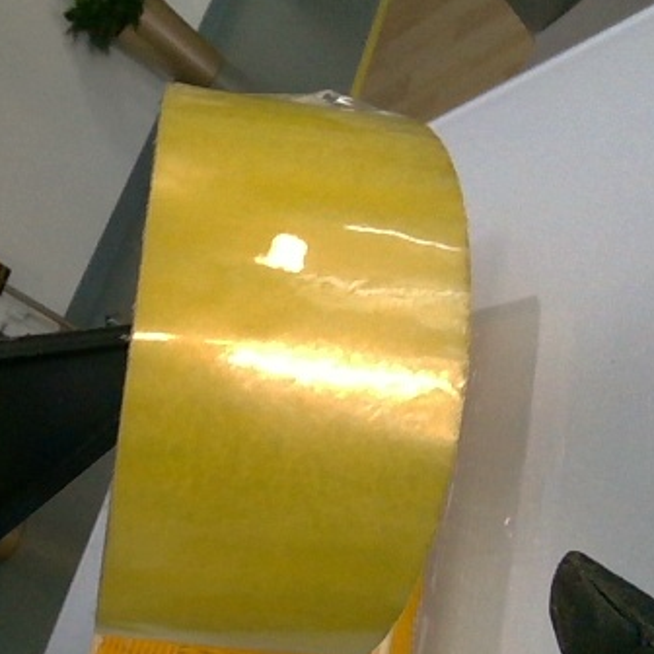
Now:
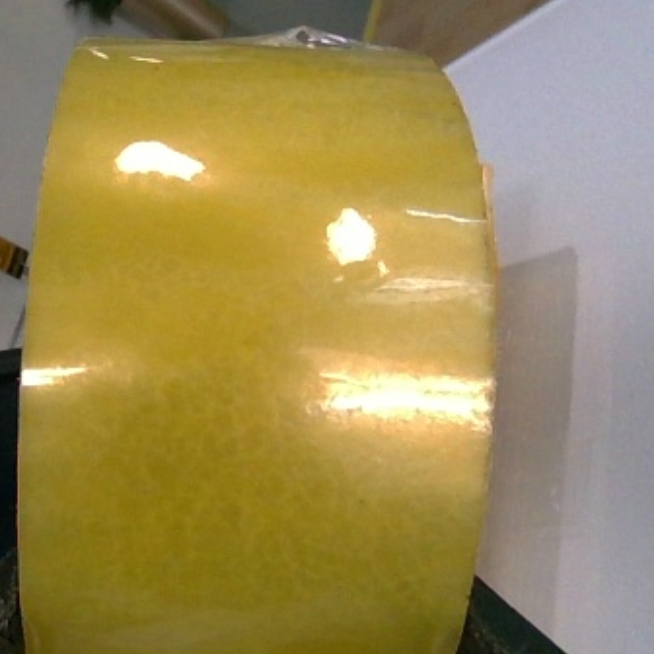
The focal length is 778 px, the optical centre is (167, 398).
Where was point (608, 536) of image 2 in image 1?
[554, 564]
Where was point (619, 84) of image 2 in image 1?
[586, 151]
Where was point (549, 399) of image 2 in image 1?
[508, 436]
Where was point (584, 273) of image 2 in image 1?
[546, 321]
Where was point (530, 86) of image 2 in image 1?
[506, 146]
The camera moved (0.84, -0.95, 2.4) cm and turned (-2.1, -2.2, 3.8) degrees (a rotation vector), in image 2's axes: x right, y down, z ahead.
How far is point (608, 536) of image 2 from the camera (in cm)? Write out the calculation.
In image 1: (554, 564)
Lens distortion: small
Corrected for the turn = (554, 564) rotated by (2.1, 2.2, -3.8) degrees = (599, 510)
Parallax in y = 510 − 536 = -26 px
Pixels from centre = 510 − 398 = 112 px
Depth = (focal length × move down − pixels from centre × move ahead) / parallax = (778 × (-0.95) − 112 × 2.4) / (-26) = (-739.1 − 268.8) / (-26) = -1007.9 / (-26) = 38.8 cm
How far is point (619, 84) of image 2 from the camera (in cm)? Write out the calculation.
In image 1: (586, 151)
Lens distortion: too large to triangulate
Estimated depth ≈ 50.4 cm
